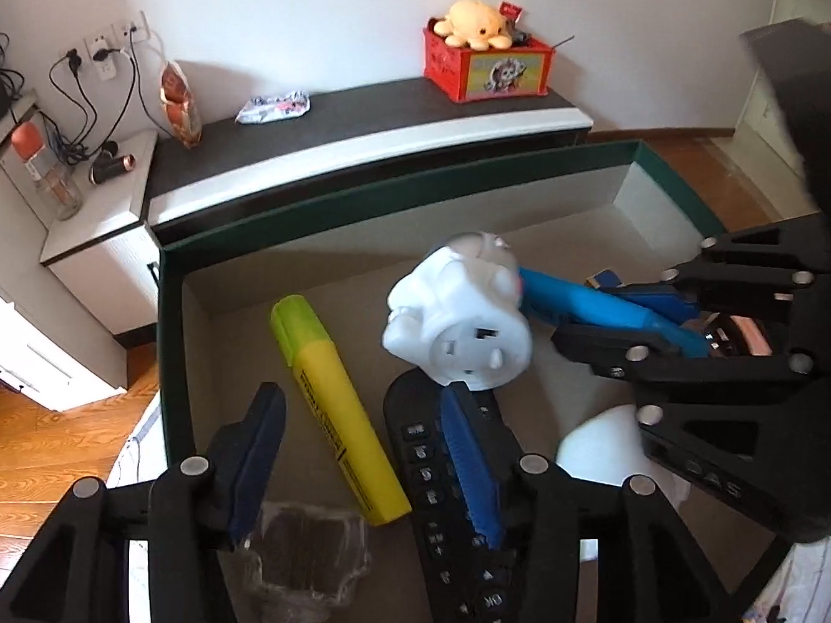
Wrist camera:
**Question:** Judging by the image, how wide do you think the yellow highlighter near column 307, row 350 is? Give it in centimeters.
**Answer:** approx. 1.7 centimeters

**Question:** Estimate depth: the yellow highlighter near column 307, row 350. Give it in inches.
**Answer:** approx. 5.9 inches

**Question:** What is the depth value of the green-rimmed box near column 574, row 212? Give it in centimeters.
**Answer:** approx. 21.4 centimeters

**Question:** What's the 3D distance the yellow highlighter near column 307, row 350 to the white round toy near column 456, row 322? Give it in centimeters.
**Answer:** approx. 6.1 centimeters

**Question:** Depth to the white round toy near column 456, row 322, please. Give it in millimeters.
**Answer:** approx. 122 millimeters

